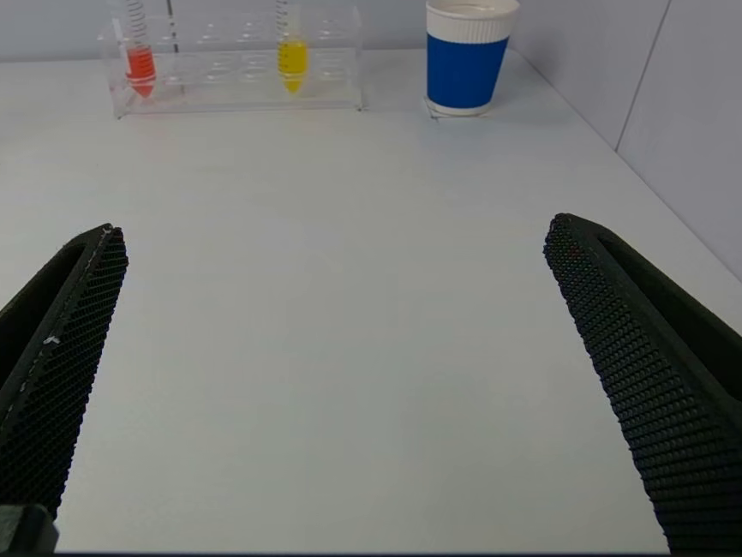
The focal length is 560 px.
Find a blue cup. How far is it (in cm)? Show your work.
Position in the image: (469, 15)
Opposite edges: (427, 53), (503, 53)
Span in pixels = 503 - 427 = 76 px
Actual span: about 6.3 cm
Distance = focal length * actual span / span in pixels = 560 * 6.3 / 76 = 46.4 cm
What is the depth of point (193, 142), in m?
0.484
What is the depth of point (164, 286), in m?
0.333
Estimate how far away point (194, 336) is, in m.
0.300
